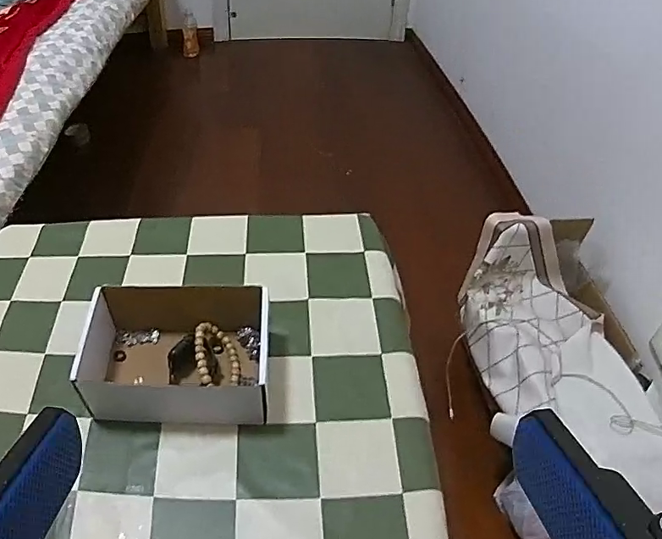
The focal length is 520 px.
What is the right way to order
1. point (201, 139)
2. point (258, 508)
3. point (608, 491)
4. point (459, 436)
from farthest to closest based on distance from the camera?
point (201, 139)
point (459, 436)
point (258, 508)
point (608, 491)

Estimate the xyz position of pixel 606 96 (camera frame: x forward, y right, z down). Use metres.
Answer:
(0.963, 0.594, -0.364)

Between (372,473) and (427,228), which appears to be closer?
(372,473)

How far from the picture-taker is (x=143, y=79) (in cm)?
203.6

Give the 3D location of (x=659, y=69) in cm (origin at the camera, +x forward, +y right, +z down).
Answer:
(77.7, 61.6, -36.5)

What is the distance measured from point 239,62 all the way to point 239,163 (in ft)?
2.75

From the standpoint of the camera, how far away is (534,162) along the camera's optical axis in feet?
4.38

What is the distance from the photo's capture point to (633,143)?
0.89 m

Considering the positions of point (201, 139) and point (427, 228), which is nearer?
point (427, 228)

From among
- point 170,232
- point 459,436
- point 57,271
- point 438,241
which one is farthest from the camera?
point 438,241

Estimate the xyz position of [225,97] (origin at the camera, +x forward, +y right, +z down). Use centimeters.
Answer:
(192.0, -40.2, -66.7)

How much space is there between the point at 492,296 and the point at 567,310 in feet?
0.57

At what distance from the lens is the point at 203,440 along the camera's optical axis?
0.47 m

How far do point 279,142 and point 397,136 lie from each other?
0.41 metres

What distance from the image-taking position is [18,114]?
888mm

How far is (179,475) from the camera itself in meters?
0.45

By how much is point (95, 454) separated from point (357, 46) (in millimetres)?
2350

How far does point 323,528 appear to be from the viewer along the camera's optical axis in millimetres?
421

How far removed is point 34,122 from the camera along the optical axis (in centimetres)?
90.4

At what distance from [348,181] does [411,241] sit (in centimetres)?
30.8

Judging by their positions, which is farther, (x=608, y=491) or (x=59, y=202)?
(x=59, y=202)

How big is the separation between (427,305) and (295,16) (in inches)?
68.41

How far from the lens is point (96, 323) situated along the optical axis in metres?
0.49
